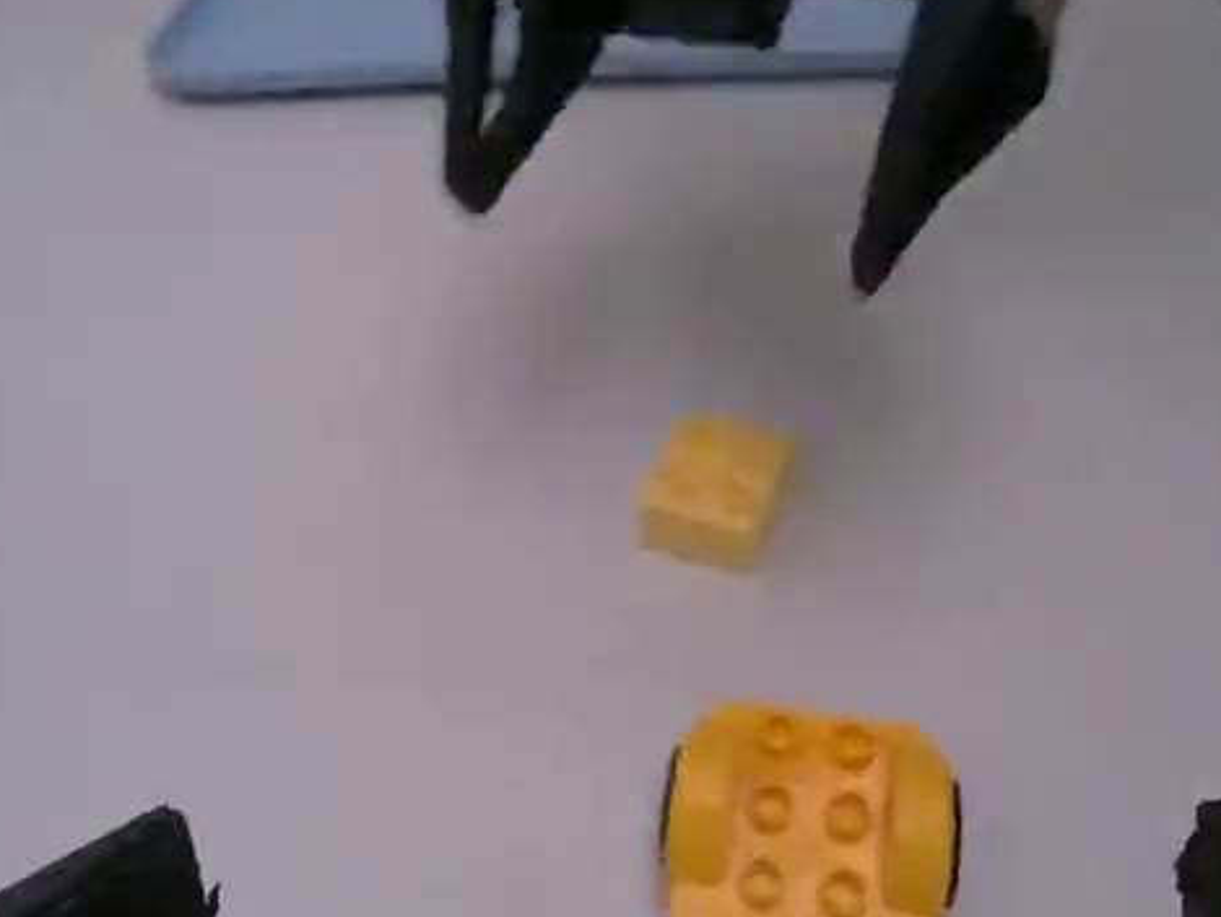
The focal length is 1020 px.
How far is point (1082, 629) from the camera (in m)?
0.261
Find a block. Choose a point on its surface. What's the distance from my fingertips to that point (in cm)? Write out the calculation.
Where the fingertips would meet: pixel (697, 861), depth ≈ 9.5 cm
Block: pixel (715, 492), depth ≈ 27.1 cm
Ahead = object depth − fingertip depth = 27.1 − 9.5 = 17.6 cm
Right of the fingertips ≈ 0.6 cm
Down from the fingertips ≈ -3.5 cm
Distance = √(ahead² + right² + down²) = √(17.6² + 0.6² + (-3.5)²) = 18.0 cm
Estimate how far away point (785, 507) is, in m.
0.291
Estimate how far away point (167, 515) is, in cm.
29.6
